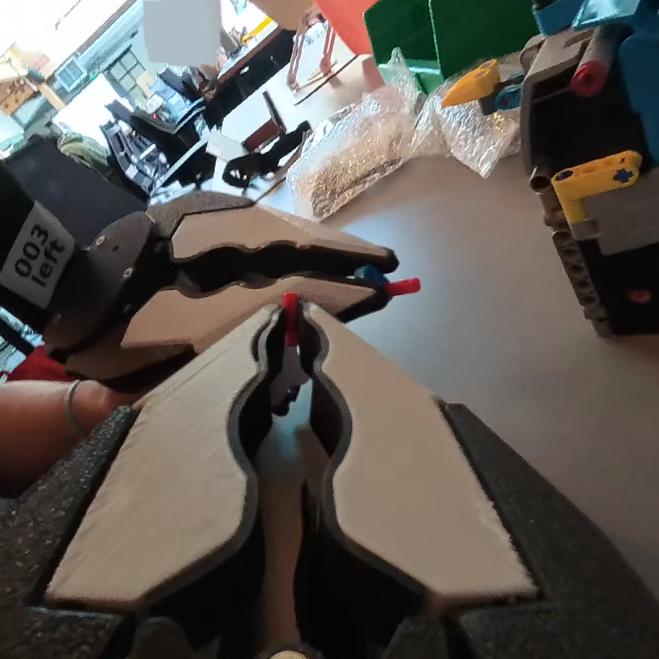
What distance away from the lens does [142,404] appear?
93 mm

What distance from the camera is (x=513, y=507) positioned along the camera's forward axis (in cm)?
7.5

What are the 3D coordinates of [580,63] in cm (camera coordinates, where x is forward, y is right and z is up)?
(15.0, 6.8, 7.2)

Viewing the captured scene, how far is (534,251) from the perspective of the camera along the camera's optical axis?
28.5cm

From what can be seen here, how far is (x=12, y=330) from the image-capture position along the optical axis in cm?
321.6

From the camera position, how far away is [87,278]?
22.2cm

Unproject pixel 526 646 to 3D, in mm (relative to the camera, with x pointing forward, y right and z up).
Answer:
(58, 22, -37)

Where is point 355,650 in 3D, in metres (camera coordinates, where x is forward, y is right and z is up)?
(0.175, 0.009, -0.115)

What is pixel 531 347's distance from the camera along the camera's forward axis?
0.236 m

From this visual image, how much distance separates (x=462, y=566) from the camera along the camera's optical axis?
0.218 feet

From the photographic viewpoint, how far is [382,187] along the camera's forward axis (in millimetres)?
478

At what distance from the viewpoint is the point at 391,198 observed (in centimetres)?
44.9
